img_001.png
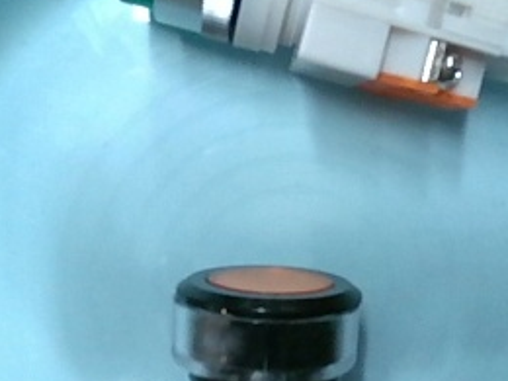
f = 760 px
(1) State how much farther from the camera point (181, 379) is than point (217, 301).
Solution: 29 millimeters
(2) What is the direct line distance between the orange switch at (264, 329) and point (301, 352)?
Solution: 9 millimeters
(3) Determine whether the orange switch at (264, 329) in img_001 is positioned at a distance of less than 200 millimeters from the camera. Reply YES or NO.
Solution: YES
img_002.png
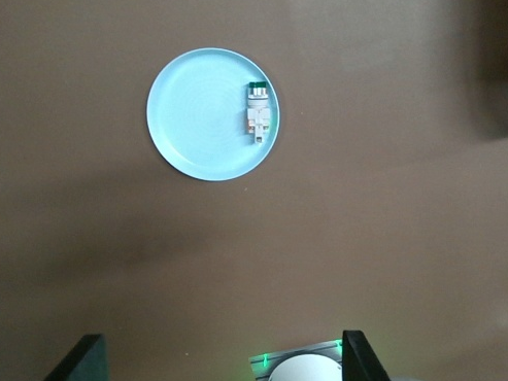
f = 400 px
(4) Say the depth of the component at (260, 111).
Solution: 537 millimeters
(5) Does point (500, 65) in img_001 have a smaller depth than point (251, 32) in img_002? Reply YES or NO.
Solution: YES
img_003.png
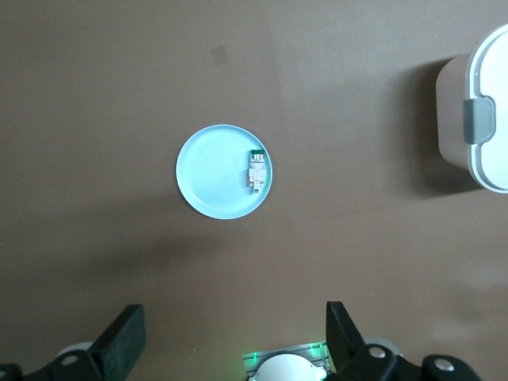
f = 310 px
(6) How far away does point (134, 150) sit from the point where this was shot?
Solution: 596 millimeters
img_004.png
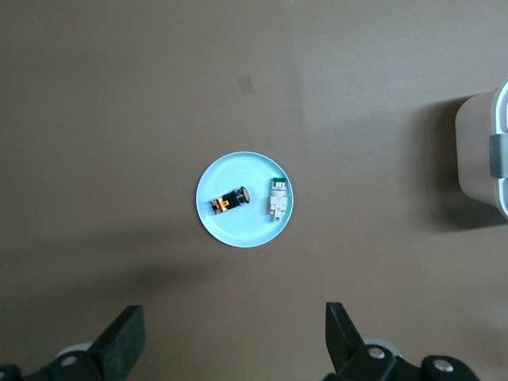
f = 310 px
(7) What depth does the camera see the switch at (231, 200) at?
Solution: 573 millimeters
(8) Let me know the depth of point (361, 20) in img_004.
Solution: 554 millimeters
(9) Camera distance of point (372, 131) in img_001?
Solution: 164 millimeters
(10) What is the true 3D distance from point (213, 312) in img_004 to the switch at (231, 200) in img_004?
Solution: 245 millimeters
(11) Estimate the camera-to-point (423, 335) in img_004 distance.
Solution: 642 millimeters
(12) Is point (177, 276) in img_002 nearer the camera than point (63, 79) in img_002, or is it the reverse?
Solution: point (63, 79) in img_002
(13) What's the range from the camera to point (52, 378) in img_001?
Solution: 170 millimeters
